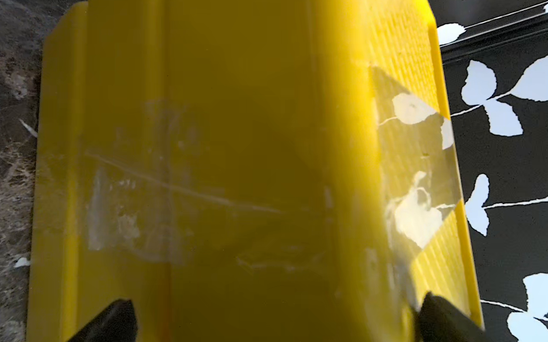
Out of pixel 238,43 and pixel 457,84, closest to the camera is pixel 238,43.
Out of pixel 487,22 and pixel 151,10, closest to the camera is pixel 151,10.
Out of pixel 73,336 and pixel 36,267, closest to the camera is pixel 73,336.
